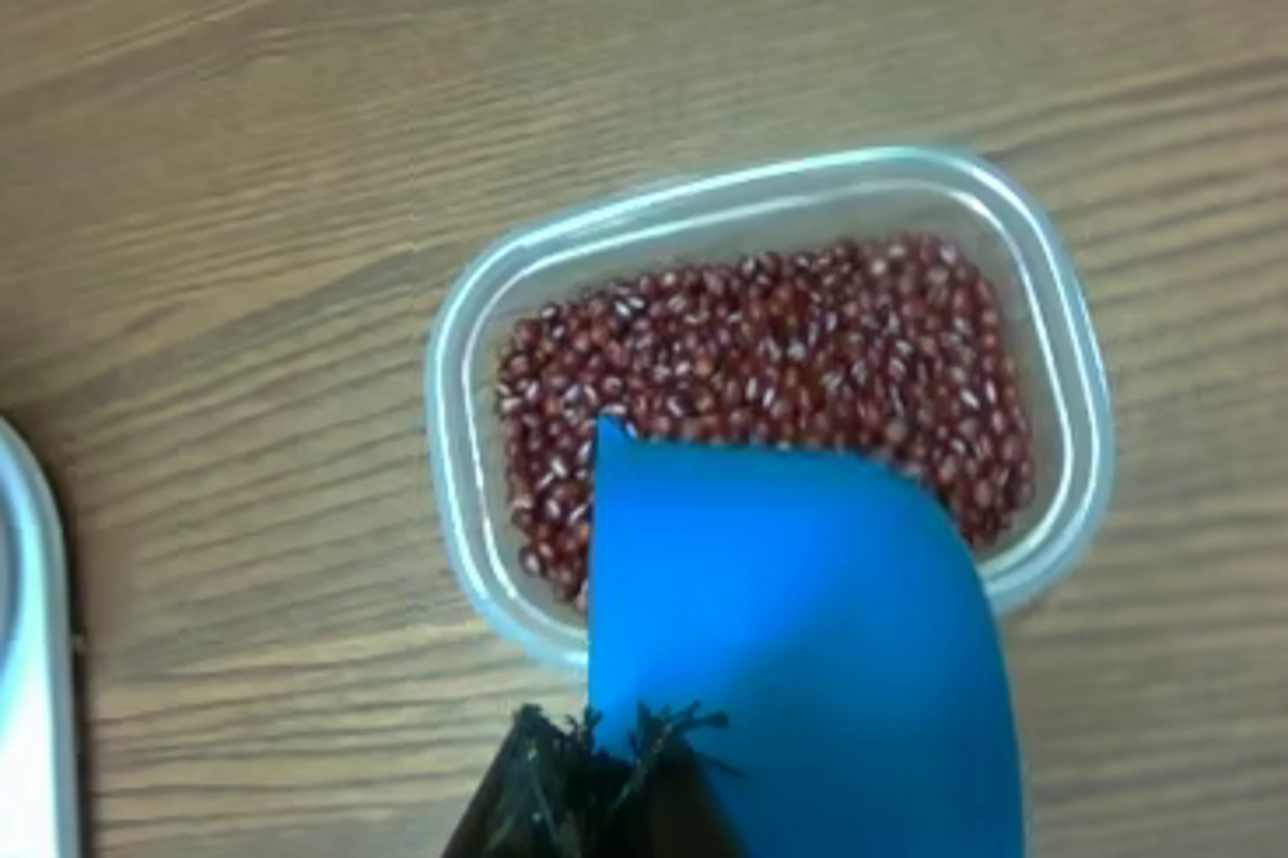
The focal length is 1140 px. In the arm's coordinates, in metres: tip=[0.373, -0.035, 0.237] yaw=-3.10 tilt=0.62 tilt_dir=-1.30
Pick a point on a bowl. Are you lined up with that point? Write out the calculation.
Bowl: pixel (873, 194)
Spot straight below the gripper: (763, 629)
Error right in the picture ≈ 0.032 m
Error up in the picture ≈ 0.111 m
Picture right, in the arm's axes = (cos(yaw), sin(yaw)) = (cos(-3.10), sin(-3.10)) = (-0.999, -0.042)
Picture up, in the arm's axes = (-sin(yaw), cos(yaw)) = (0.042, -0.999)
Move = error right · picture right + error up · picture up = 0.032 · (-0.999, -0.042) + 0.111 · (0.042, -0.999) = (-0.027, -0.112) m
Target = tip + move = (0.373, -0.035) + (-0.027, -0.112) = (0.346, -0.147) m
Distance to move = √((-0.027)² + (-0.112)²) = 0.115 m
Lined up (within 0.02 m)? 0.115 ≥ 0.02, so no
